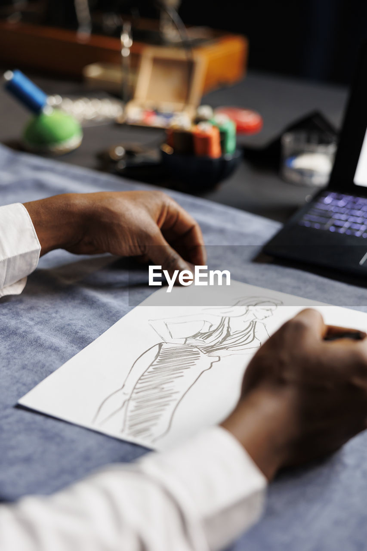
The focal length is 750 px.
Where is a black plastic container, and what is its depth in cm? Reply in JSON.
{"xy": [200, 168], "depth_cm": 102.3}
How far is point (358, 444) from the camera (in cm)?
65.9
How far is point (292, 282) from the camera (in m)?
0.837
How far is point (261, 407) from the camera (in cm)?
63.0
